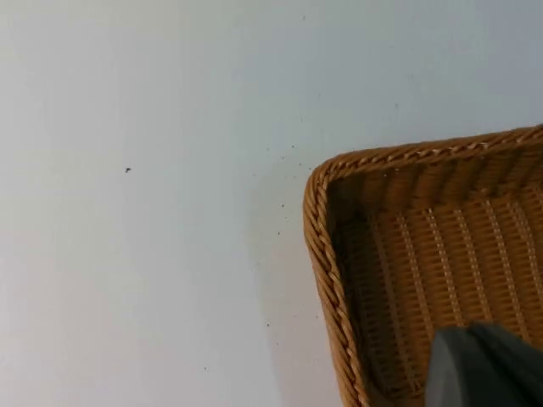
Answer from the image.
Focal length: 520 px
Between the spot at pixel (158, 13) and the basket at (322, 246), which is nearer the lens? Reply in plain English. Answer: Weighing the basket at (322, 246) against the spot at pixel (158, 13) for camera distance, the nearer is the basket at (322, 246).
